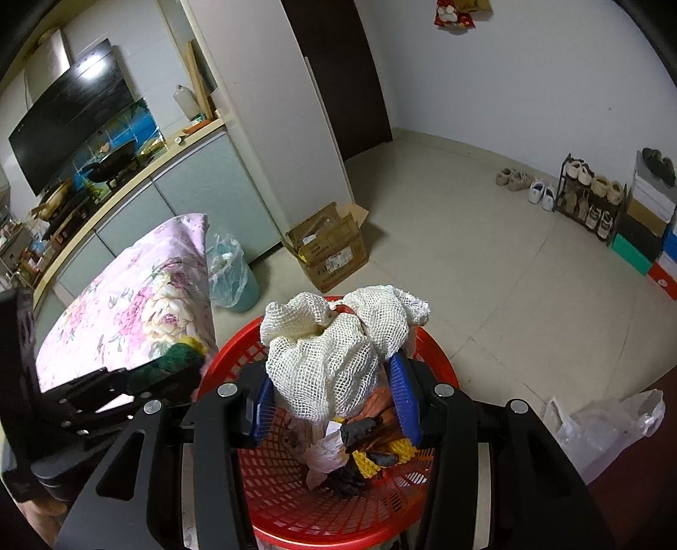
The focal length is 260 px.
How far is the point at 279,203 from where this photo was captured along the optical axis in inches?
38.33

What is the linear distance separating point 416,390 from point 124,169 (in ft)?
4.946

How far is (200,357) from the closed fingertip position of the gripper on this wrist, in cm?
10.8

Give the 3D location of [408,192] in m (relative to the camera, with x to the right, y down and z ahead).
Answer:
(0.427, -0.512, 1.453)

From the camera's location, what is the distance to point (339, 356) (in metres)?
0.092

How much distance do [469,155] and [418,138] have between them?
0.502 m

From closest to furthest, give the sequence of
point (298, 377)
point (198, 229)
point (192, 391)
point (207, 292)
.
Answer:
point (298, 377)
point (192, 391)
point (207, 292)
point (198, 229)

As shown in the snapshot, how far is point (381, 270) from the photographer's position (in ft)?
3.675

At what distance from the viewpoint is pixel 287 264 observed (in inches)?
51.68

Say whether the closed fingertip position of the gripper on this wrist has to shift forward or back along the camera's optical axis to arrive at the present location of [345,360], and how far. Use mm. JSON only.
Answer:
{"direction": "back", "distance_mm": 37}

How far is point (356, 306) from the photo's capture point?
0.371ft

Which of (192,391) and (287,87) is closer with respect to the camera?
(192,391)

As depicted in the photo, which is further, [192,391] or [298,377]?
[192,391]

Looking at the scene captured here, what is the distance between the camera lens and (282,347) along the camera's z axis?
9.7 cm

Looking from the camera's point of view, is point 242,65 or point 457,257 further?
point 457,257

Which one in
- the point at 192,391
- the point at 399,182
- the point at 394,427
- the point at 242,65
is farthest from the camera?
the point at 399,182

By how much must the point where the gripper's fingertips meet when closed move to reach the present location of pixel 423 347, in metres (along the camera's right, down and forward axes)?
(0.063, 0.014, 0.049)

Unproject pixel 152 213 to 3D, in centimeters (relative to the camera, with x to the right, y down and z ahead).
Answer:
(-80.6, -28.4, 90.8)

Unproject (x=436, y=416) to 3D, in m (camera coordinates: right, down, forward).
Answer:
(0.031, 0.042, 0.067)

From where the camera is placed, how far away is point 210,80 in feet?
2.346

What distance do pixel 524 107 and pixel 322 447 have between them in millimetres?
1760

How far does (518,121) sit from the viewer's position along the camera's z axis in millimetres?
1061

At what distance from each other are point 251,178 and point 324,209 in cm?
38.0

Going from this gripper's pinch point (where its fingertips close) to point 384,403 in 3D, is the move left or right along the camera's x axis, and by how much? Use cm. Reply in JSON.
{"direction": "right", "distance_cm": 3.6}

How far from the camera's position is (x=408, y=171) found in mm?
1611

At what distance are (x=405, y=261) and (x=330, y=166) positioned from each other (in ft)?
1.696

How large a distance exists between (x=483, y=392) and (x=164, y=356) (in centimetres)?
84.2
